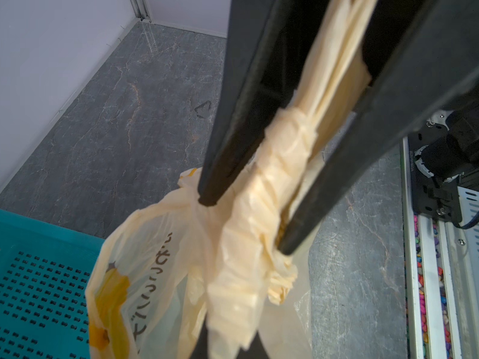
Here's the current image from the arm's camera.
(1) Fingertips to the teal perforated basket at (14, 264): how far?
a) 32.2 in
b) 16.4 in
c) 8.4 in
d) 63.1 in
Solution: b
